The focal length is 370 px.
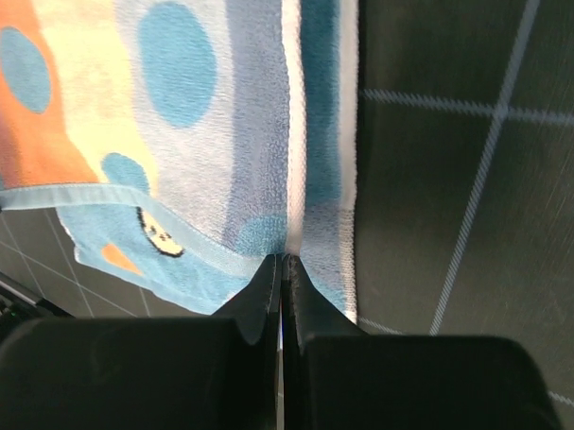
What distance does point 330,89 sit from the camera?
5.04 inches

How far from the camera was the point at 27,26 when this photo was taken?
7.31 inches

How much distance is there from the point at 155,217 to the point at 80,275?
0.635 feet

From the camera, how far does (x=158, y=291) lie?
26.7cm

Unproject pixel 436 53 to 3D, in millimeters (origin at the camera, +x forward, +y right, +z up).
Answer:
(109, 44, 48)

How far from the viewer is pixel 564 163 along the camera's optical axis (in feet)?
0.348

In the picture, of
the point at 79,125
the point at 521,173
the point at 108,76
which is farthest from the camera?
the point at 79,125

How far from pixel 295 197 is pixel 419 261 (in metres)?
0.057

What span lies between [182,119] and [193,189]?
33mm

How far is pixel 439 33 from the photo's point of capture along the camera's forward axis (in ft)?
0.348

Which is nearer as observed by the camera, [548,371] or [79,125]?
[548,371]

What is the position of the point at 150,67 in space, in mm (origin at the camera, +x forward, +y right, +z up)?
(155, -57, 62)

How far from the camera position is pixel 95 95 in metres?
0.184

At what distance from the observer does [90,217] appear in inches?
9.92

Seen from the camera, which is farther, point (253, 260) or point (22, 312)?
point (22, 312)

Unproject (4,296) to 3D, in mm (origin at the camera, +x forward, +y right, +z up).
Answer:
(507, -390, -112)

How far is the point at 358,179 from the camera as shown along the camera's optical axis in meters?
0.144

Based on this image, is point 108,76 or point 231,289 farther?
point 231,289

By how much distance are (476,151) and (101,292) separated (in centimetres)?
33.6

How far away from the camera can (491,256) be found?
13.1cm

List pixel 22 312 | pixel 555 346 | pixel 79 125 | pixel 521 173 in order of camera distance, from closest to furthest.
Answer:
pixel 521 173 → pixel 555 346 → pixel 79 125 → pixel 22 312

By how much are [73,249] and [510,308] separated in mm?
333

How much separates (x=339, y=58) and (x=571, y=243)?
9.5 centimetres
